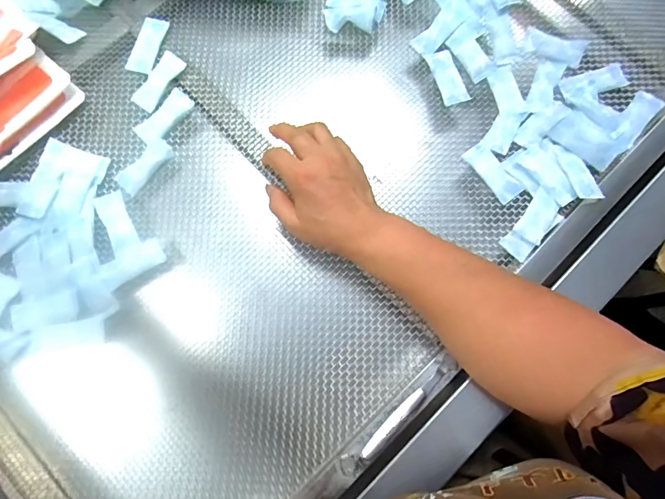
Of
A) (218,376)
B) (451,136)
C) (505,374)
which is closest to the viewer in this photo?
(505,374)

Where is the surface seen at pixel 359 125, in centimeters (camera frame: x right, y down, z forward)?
(3.1, -14.3, 46.2)

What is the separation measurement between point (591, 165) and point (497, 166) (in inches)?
3.75

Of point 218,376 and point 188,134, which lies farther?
point 188,134

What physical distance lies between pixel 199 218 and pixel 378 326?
224 millimetres

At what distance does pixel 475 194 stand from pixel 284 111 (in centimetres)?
22.8

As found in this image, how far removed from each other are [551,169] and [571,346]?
195mm

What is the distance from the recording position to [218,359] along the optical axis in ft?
1.32

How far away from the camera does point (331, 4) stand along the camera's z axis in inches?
18.45

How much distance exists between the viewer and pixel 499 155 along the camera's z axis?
1.406ft

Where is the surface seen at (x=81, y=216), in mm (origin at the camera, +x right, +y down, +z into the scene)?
(-261, -35, 418)

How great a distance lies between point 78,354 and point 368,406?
0.951ft

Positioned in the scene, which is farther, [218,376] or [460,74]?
[460,74]

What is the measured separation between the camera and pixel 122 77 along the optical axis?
45.0 cm

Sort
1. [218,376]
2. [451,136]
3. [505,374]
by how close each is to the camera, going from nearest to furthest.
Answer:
[505,374], [218,376], [451,136]

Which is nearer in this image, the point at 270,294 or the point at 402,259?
the point at 402,259

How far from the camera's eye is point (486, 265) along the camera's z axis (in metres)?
0.35

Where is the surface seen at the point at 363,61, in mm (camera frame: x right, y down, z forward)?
(36, -219, 468)

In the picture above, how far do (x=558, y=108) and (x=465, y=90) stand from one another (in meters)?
0.10

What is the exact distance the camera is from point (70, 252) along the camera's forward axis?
41.3 centimetres

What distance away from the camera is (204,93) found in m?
0.45

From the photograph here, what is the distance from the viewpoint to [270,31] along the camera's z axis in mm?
469

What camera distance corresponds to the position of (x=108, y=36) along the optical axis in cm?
46.6
